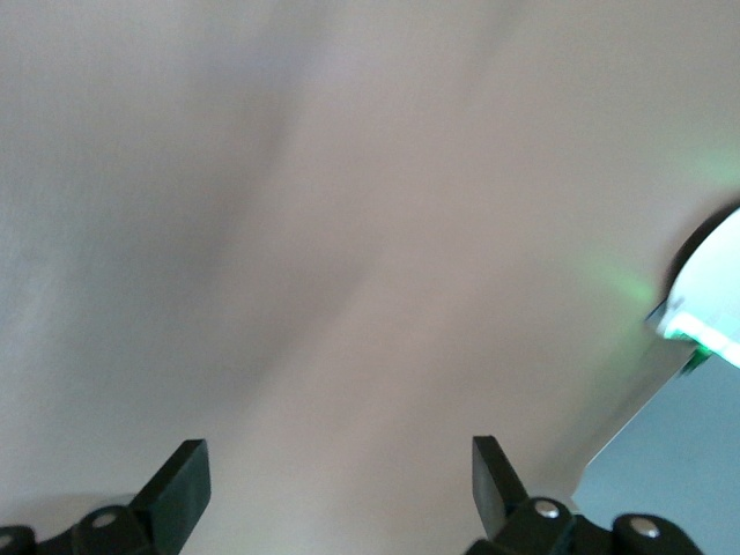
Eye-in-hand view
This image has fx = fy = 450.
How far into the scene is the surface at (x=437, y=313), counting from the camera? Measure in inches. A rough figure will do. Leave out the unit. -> 13
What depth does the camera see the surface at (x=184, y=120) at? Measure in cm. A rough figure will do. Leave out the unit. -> 20
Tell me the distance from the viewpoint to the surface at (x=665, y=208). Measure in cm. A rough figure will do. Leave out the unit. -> 39
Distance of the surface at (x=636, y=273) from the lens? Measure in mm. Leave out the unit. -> 425
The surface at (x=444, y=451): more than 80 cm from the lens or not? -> no
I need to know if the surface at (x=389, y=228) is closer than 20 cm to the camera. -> no
